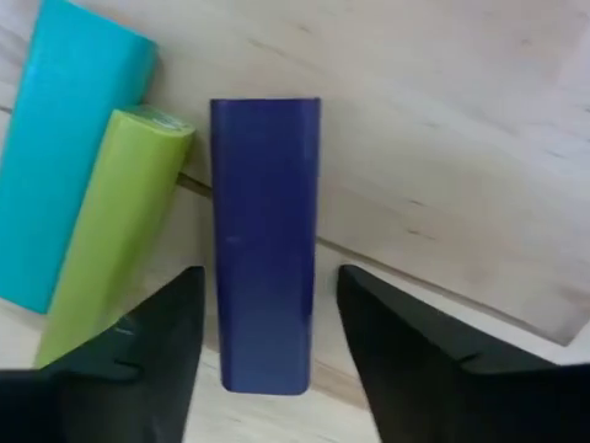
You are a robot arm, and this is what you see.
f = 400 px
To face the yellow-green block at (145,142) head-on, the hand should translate 30 mm to the left and 41 mm up.
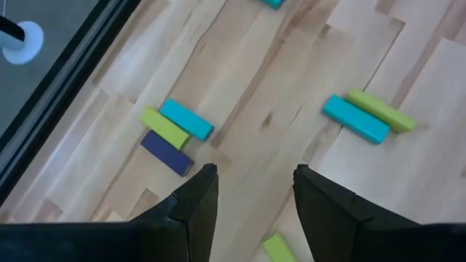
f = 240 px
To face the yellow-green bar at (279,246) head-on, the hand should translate 41 mm to the right and 161 mm down.
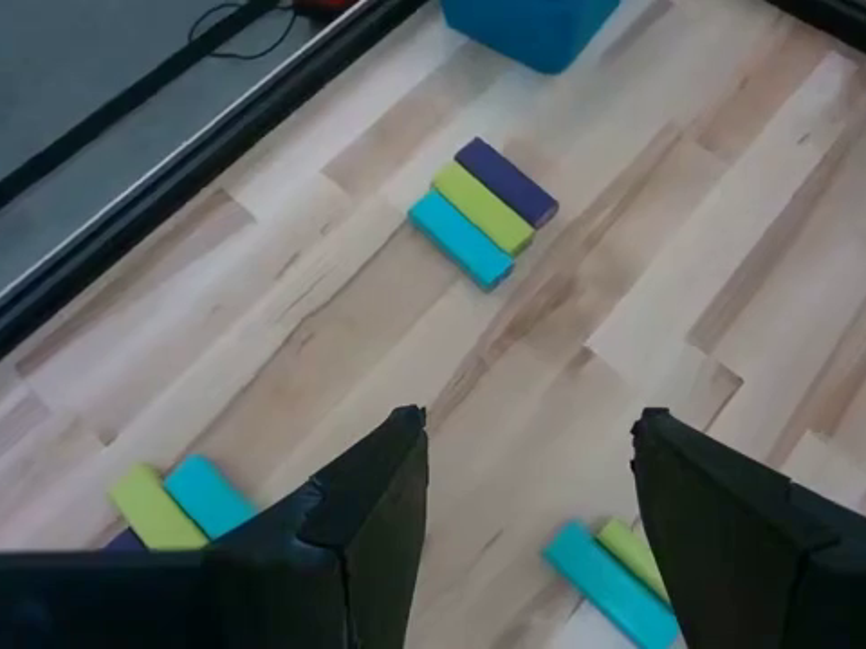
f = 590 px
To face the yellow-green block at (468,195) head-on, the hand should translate 19 mm to the left and 7 mm up.
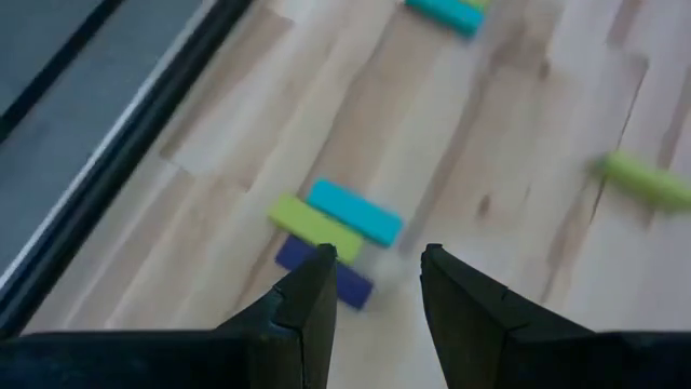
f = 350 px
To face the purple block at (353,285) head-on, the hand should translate 7 mm to the left and 95 mm down.
